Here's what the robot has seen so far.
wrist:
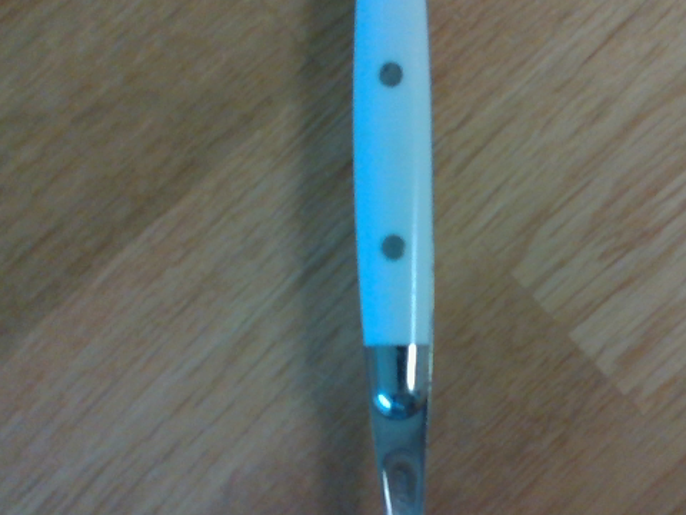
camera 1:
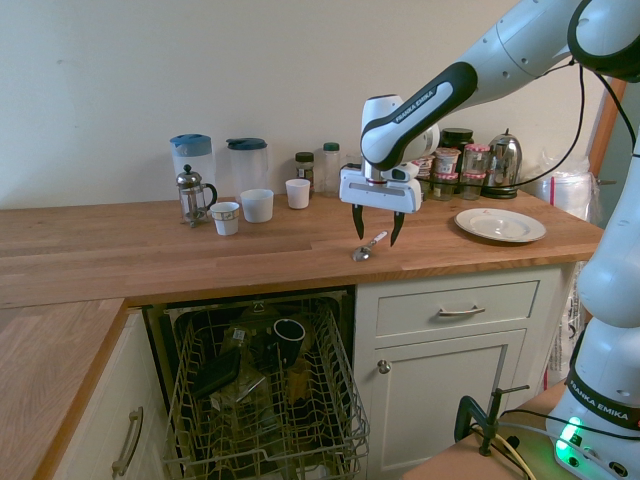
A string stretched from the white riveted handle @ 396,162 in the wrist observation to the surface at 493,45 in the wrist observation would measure 40 mm.
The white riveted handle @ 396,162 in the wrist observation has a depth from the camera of 175 mm.
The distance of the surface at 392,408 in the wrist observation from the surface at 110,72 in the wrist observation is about 96 mm.
